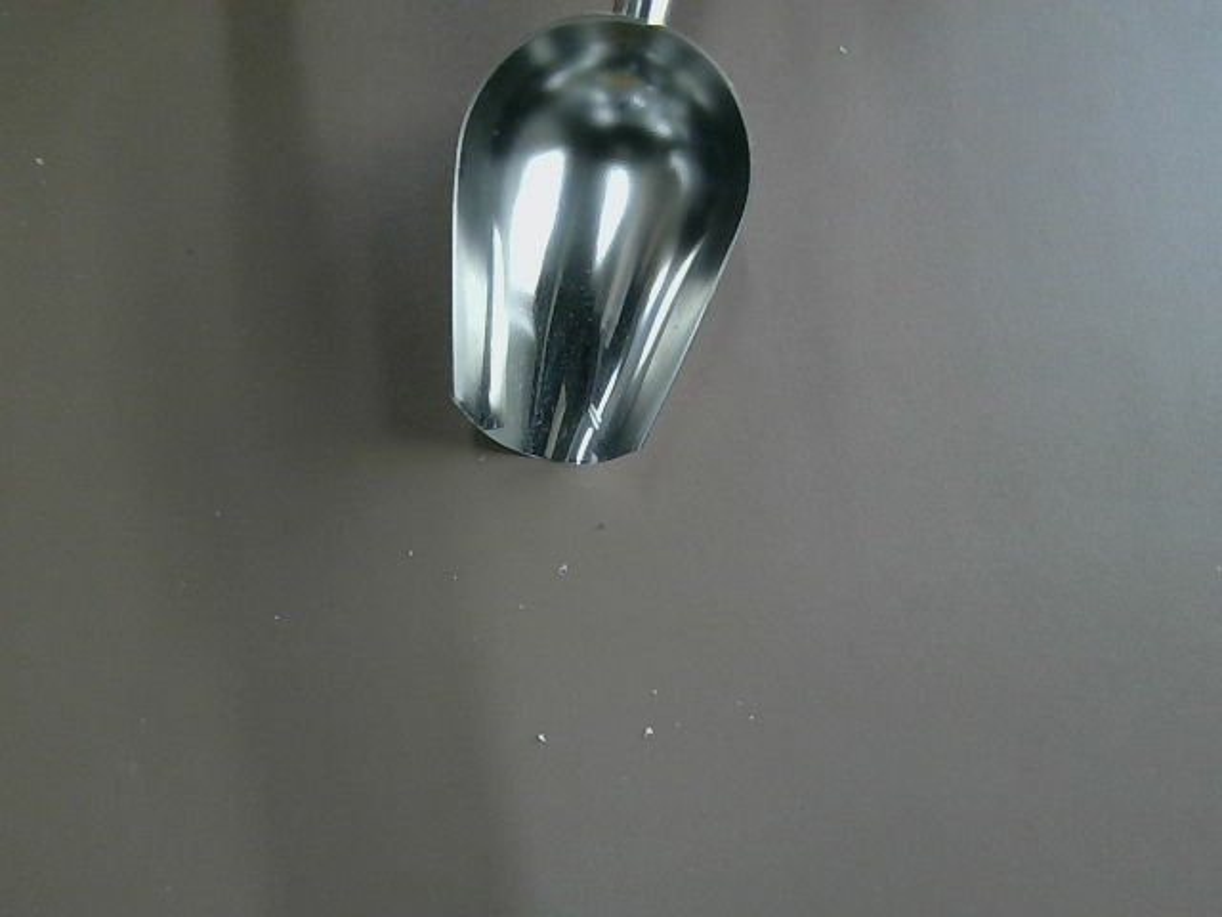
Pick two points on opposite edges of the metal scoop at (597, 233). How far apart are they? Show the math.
Actual size ≈ 9.6 cm
Endpoints: (451, 233), (736, 233)
Size in pixels = 736 - 451 = 285 px
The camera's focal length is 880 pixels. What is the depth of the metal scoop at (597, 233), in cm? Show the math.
Distance from the camera = focal length × actual size / size in pixels = 880 × 9.6 / 285 = 29.6 cm
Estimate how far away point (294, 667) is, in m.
0.326
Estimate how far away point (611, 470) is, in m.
0.329
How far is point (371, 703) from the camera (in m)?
0.327
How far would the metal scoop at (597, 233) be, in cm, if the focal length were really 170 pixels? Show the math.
Distance from the camera = focal length × actual size / size in pixels = 170 × 9.6 / 285 = 5.7 cm
